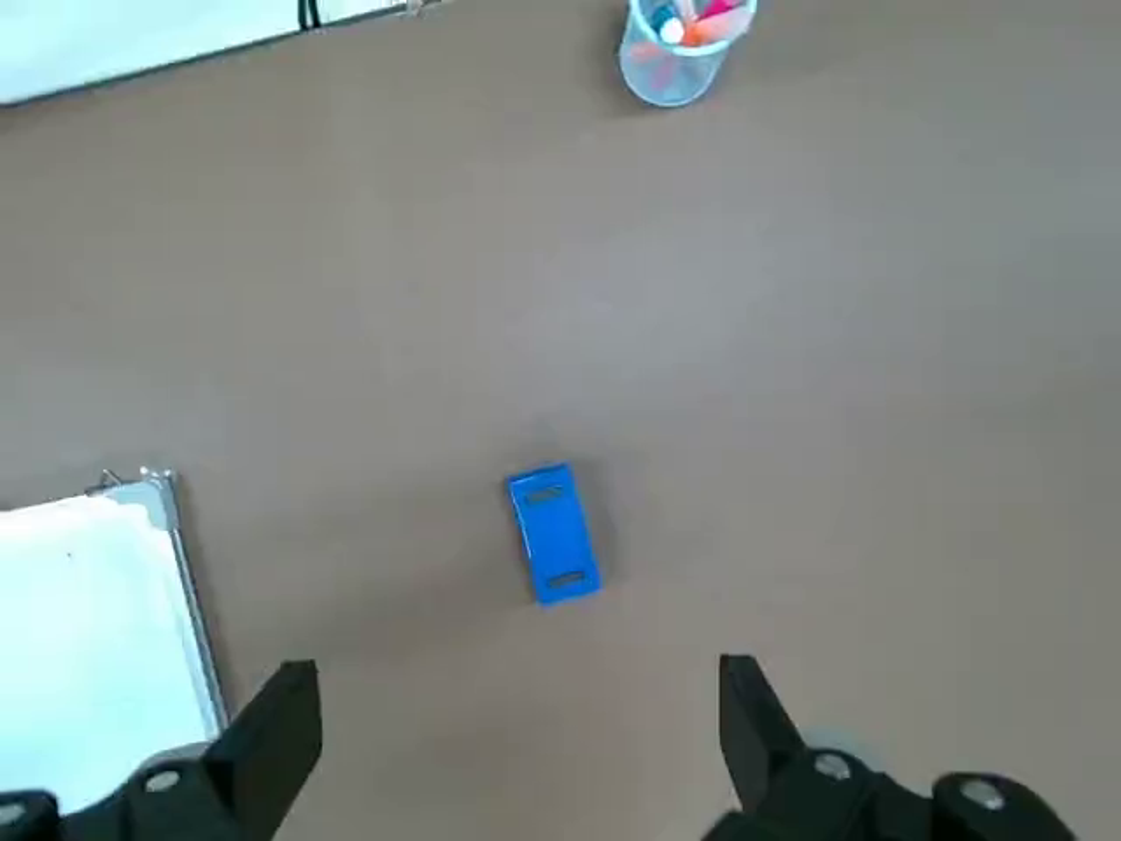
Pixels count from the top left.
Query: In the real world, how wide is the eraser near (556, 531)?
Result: 5.6 cm
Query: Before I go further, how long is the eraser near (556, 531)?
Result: 11.3 cm
